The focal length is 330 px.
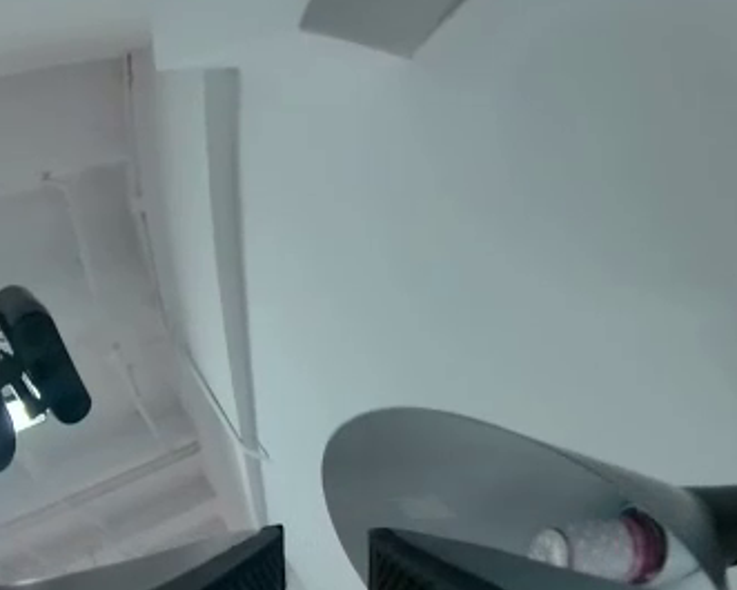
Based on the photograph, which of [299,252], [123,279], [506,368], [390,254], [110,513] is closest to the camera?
[506,368]

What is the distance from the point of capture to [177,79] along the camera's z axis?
70.2 centimetres

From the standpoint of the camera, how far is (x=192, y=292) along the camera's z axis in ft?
3.504

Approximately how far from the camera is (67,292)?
1.266 meters

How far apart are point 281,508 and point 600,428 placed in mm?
1319

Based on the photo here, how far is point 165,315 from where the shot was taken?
163.6cm

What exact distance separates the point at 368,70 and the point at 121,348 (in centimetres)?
190.5

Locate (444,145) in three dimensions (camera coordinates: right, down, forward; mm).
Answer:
(78, -153, 341)

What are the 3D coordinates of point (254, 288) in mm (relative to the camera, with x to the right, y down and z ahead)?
(-273, -21, 791)

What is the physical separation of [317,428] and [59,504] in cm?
282.2

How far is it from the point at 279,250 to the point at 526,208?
47.4 centimetres

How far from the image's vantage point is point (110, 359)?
155.6cm

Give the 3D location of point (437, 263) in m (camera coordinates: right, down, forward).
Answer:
(0.077, -0.036, 0.382)

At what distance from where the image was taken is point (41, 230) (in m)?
1.091

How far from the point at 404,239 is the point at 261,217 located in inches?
14.92

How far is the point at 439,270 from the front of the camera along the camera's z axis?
15.06 inches

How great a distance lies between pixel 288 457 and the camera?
93.1 centimetres

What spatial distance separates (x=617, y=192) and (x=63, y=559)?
14.129ft

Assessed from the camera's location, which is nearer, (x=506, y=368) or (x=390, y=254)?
(x=506, y=368)

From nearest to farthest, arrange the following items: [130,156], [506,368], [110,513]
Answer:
[506,368] < [130,156] < [110,513]

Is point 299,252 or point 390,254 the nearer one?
point 390,254

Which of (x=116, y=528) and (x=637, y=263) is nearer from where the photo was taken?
(x=637, y=263)

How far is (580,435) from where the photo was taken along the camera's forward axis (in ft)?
0.930
